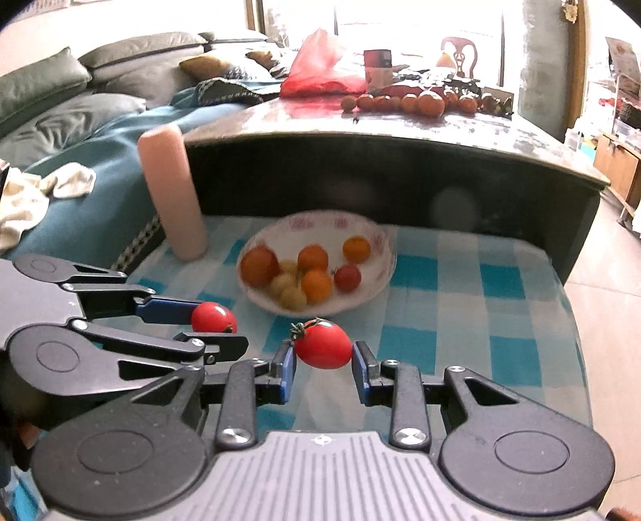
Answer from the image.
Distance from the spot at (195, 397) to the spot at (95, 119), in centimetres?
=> ~98.5 centimetres
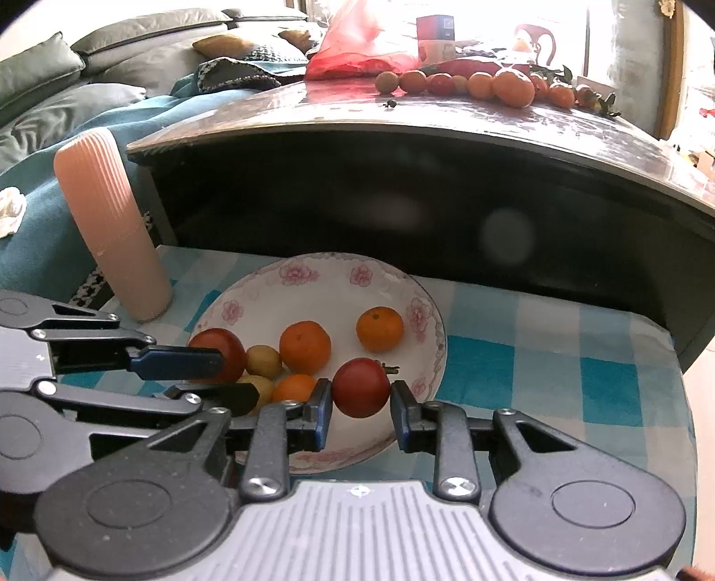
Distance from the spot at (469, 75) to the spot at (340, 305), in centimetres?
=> ~30.3 centimetres
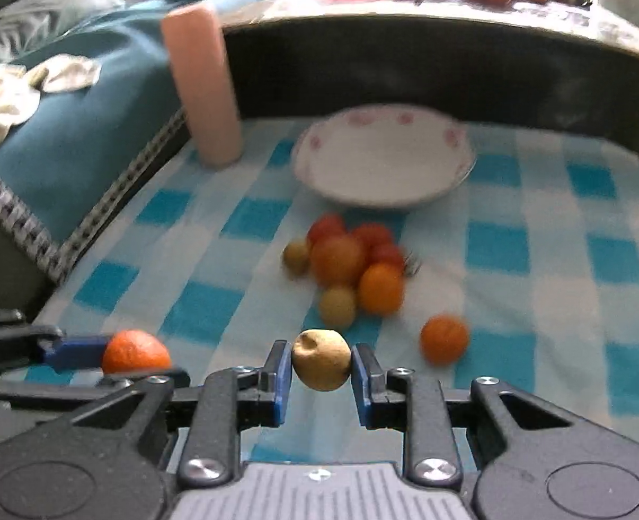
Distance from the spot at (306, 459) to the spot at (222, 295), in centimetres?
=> ~14.9 centimetres
